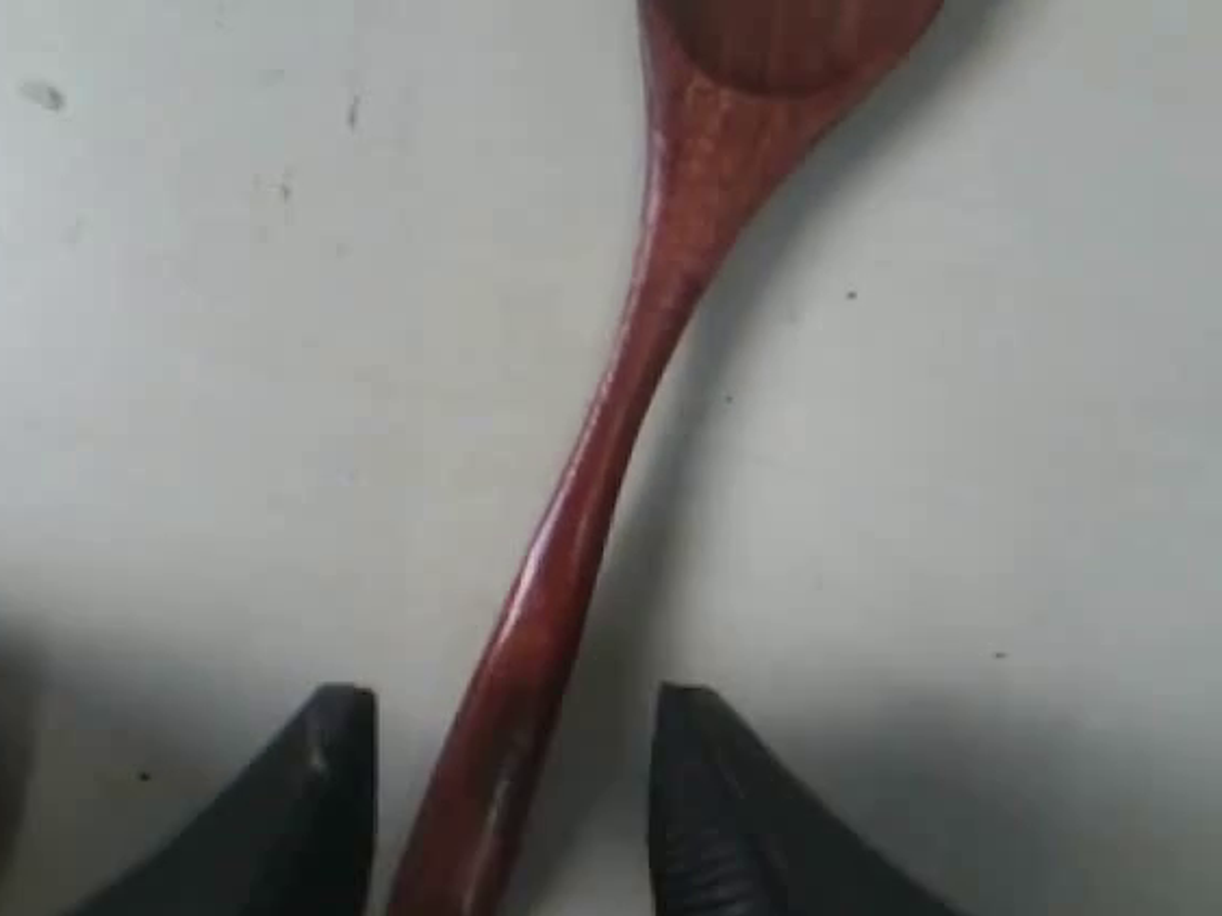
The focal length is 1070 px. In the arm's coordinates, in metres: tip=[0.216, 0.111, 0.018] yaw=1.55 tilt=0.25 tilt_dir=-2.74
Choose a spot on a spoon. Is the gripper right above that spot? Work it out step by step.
Spoon: at (752, 77)
Where the gripper would land: (531, 702)
Error right in the image ≈ 0.024 m
Error up in the image ≈ 0.080 m
Image right, in the arm's axes = (cos(yaw), sin(yaw)) = (cos(1.55), sin(1.55)) = (0.021, 1.000)
Image up, in the arm's axes = (-sin(yaw), cos(yaw)) = (-1.000, 0.021)
Move = error right * image right + error up * image up = 0.024 * (0.021, 1.000) + 0.080 * (-1.000, 0.021) = (-0.079, 0.026) m
Goal = tip + move = (0.216, 0.111) + (-0.079, 0.026) = (0.137, 0.137) m
Length of the move = sqrt((-0.079)^2 + 0.026^2) = 0.083 m
Lined up (within 0.02 m)? 0.083 >= 0.02, so no
